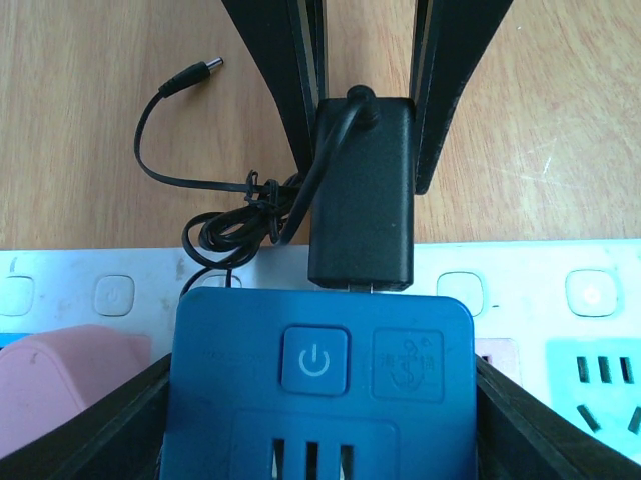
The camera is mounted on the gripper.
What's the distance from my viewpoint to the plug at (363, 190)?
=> Roughly 9.4 centimeters from the viewpoint.
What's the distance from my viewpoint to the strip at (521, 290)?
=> Roughly 13.0 centimeters from the viewpoint.
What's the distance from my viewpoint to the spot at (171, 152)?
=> Roughly 19.2 centimeters from the viewpoint.
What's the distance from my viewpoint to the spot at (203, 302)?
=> Roughly 7.8 centimeters from the viewpoint.
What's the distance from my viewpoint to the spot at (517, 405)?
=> Roughly 6.5 centimeters from the viewpoint.
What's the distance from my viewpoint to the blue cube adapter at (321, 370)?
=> Roughly 7.2 centimeters from the viewpoint.
